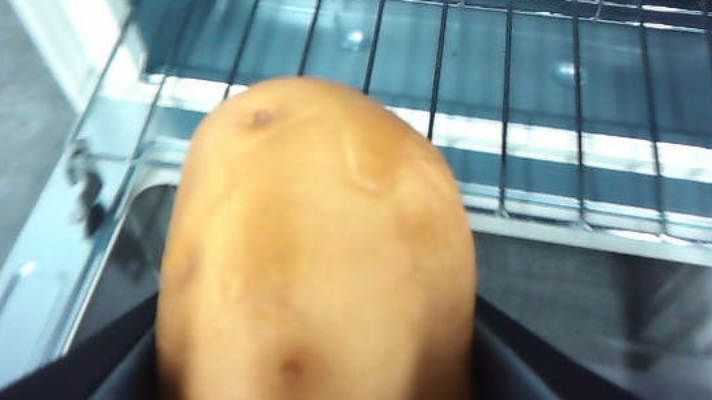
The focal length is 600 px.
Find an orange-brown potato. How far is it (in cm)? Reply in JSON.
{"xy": [320, 284], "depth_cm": 8.3}
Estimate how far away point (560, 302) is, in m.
0.24
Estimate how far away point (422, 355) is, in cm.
8.9
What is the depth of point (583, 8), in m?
0.30
